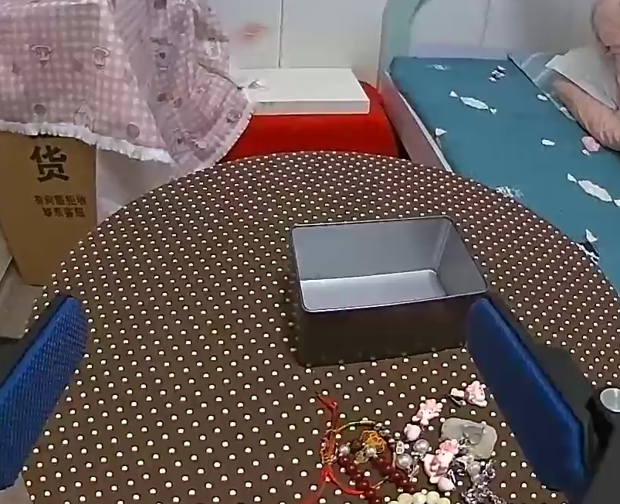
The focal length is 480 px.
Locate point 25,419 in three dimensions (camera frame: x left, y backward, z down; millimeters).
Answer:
(54, -77, 35)

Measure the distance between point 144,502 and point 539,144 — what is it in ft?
4.264

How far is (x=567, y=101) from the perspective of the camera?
4.509 feet

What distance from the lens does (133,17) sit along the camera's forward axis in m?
0.934

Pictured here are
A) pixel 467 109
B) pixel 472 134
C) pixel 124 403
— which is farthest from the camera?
pixel 467 109

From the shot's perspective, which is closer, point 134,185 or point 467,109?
point 134,185

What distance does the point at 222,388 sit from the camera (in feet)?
1.134

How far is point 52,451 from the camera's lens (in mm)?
283

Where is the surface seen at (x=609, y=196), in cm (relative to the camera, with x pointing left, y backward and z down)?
(-77.9, -104.8, -10.6)

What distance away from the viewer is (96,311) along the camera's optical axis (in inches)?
15.18

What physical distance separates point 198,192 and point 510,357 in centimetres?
47.1

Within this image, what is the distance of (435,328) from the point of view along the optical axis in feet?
1.168

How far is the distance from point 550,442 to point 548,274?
42.4cm

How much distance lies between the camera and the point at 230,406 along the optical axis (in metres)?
0.334

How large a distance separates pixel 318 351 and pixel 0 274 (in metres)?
1.207

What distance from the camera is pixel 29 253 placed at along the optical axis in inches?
47.62

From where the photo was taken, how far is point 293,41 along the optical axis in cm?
157.7

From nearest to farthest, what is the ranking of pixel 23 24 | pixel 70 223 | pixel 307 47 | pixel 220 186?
1. pixel 220 186
2. pixel 23 24
3. pixel 70 223
4. pixel 307 47

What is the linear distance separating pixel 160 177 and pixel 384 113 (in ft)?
2.688

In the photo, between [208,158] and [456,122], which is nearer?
[456,122]

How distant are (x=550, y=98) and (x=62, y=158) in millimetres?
1559

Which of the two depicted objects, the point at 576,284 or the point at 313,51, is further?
the point at 313,51

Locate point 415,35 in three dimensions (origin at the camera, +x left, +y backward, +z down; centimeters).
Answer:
(-40.2, -159.2, -78.5)
